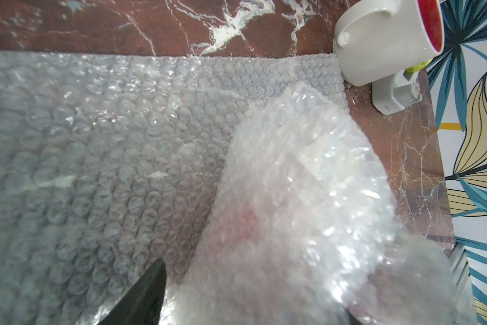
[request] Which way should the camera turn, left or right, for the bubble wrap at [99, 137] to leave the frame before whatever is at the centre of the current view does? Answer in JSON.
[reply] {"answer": "right"}
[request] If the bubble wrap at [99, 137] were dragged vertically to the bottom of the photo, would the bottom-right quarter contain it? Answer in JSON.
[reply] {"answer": "no"}
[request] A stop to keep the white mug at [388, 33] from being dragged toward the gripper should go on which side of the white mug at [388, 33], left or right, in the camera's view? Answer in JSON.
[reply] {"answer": "left"}
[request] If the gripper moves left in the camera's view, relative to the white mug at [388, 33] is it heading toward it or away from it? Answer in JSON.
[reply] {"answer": "away from it"}
